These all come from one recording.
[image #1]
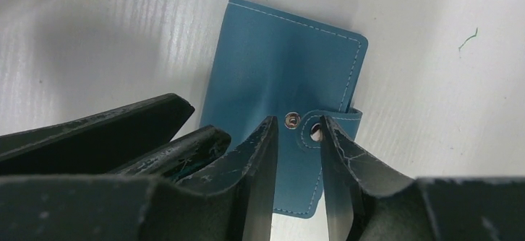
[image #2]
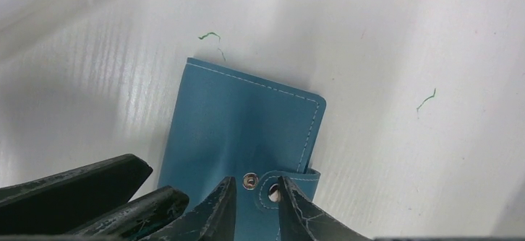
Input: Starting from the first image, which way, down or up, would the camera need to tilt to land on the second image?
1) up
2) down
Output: 1)
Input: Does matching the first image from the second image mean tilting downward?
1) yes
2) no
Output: 1)
